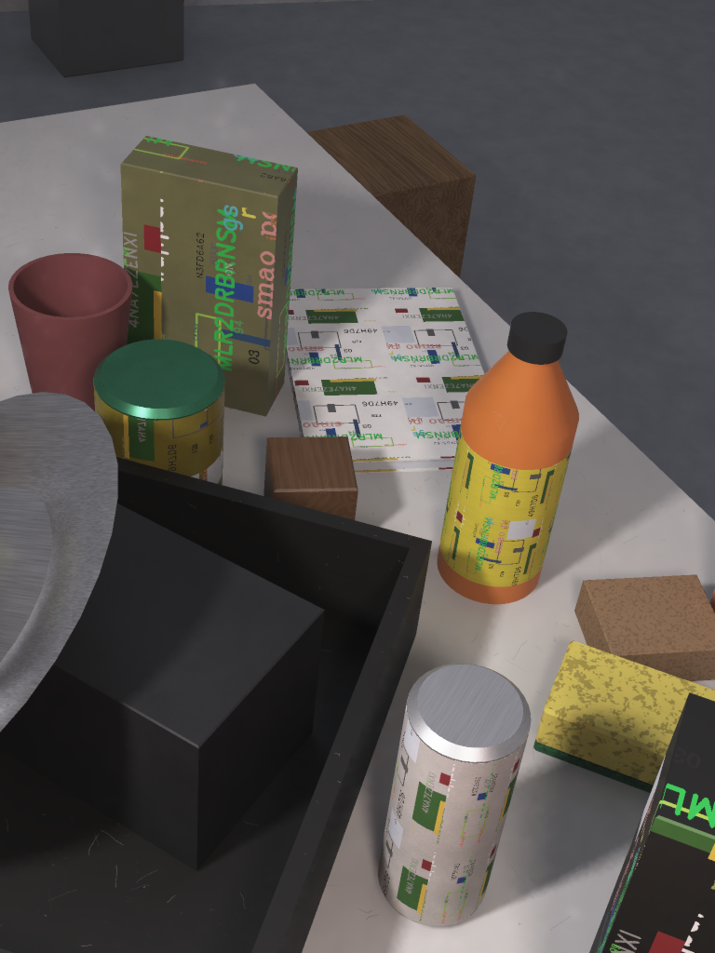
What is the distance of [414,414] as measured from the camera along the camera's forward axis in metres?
0.912

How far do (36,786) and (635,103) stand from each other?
2.643 meters

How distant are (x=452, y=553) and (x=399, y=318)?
0.267 meters

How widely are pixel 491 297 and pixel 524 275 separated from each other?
4.05 inches

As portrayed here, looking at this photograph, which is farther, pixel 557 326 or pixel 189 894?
pixel 557 326

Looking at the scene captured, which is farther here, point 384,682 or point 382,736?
point 382,736

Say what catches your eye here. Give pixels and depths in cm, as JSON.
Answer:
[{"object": "sponge", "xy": [613, 715], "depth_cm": 69.6}, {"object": "can", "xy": [451, 791], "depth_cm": 56.1}]

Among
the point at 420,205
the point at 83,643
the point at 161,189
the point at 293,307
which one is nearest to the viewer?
the point at 83,643

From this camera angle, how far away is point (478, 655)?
30.12 inches

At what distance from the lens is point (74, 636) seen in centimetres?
61.9

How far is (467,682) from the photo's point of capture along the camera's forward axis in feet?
1.879

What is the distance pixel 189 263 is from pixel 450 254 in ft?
4.448

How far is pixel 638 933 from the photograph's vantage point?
0.477 meters

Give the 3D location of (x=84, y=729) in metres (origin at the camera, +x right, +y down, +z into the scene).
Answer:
(-0.127, 0.118, 0.623)

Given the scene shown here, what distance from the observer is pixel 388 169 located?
206.6cm

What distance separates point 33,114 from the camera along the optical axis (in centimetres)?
270.1

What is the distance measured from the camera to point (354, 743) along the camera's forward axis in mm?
617

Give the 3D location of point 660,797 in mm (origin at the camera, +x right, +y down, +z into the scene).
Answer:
(101, 107, 445)
